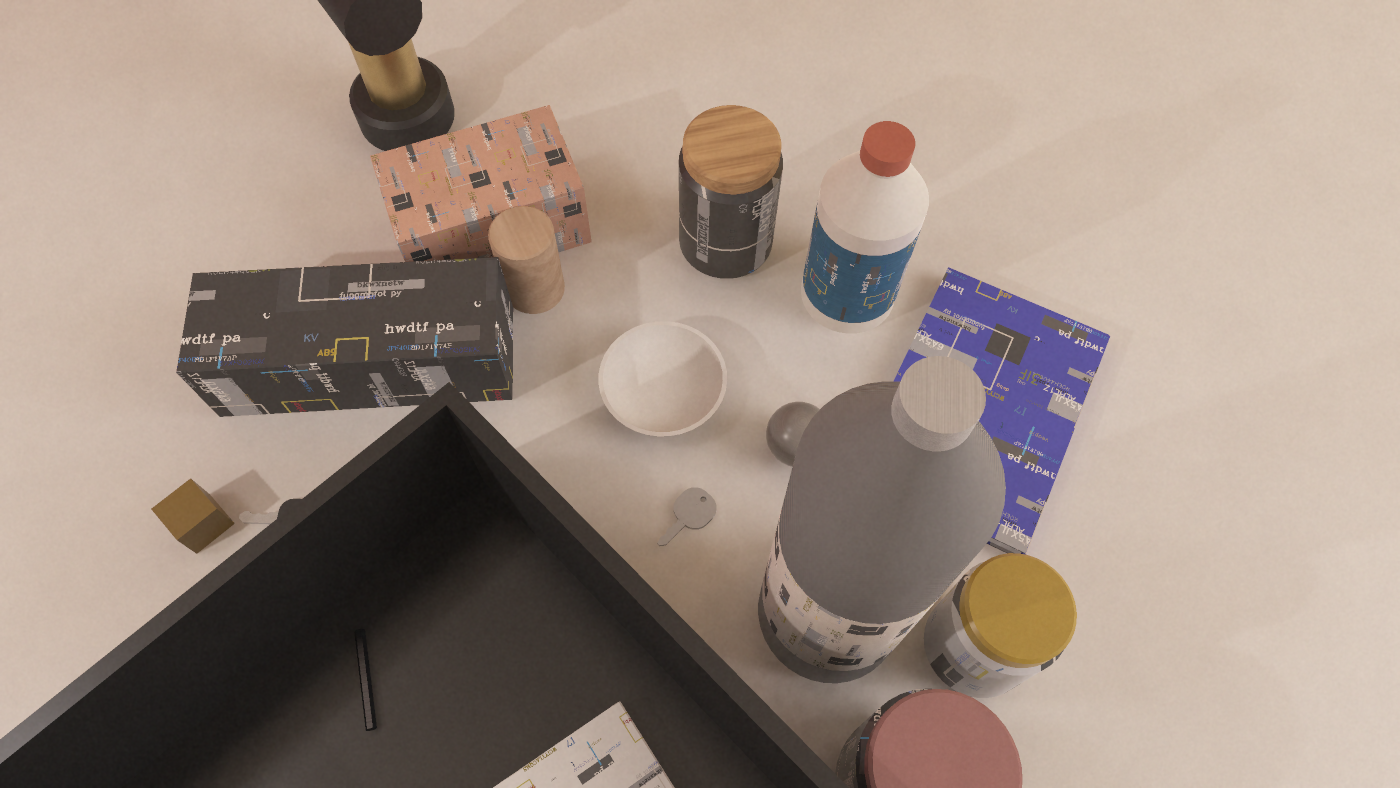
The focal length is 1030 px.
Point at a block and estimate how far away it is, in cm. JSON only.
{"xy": [192, 516], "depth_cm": 62.8}
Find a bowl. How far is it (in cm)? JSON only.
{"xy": [662, 378], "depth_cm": 70.1}
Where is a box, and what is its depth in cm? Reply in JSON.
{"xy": [347, 336], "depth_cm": 64.0}
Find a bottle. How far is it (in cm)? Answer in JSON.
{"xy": [879, 518], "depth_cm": 39.4}
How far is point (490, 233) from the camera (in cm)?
66.9
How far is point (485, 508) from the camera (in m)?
0.660
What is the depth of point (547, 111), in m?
0.720
